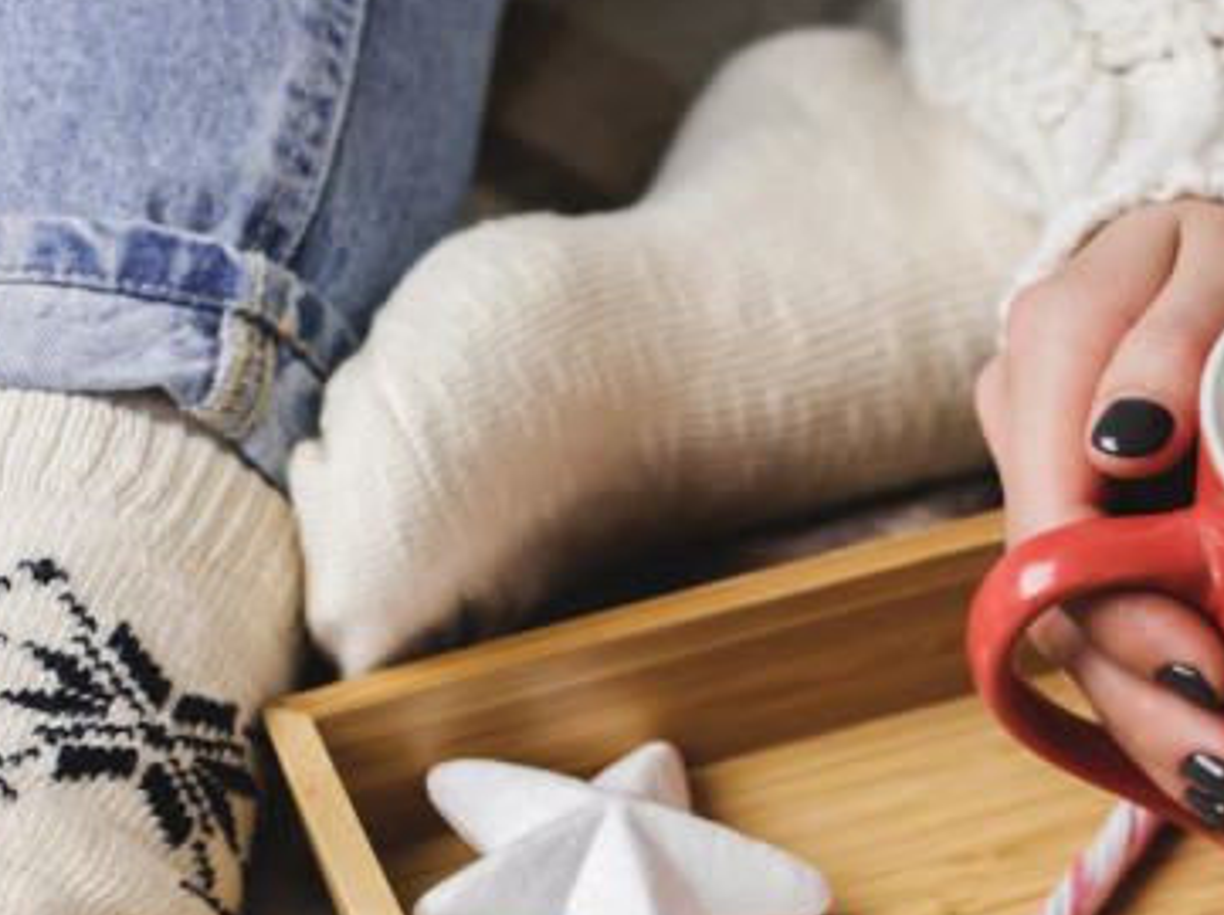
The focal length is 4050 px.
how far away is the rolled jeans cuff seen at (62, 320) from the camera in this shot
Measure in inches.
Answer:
Looks like 29.6 in.
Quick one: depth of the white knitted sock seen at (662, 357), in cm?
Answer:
The camera is 79.6 cm from the white knitted sock seen at (662, 357).
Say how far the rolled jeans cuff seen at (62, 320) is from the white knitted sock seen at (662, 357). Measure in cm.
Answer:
Somewhere around 11.4 cm.
